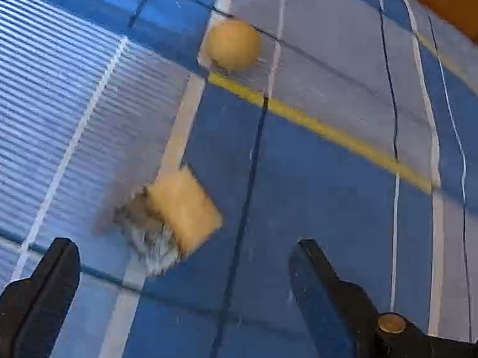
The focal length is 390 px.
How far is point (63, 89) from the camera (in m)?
0.157
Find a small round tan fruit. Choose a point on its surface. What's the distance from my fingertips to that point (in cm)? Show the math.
Where the fingertips would meet: at (182, 243), depth: about 13.1 cm
Small round tan fruit: at (234, 45), depth: about 18.3 cm
Forward = object depth - fingertip depth = 18.3 - 13.1 = 5.2 cm
Right of the fingertips: about 2.5 cm
Down from the fingertips: about -8.2 cm
Straight-line distance = sqrt(forward^2 + right^2 + down^2) = sqrt(5.2^2 + 2.5^2 + (-8.2)^2) = 10.0 cm
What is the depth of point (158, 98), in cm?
17.3
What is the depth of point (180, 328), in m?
0.131
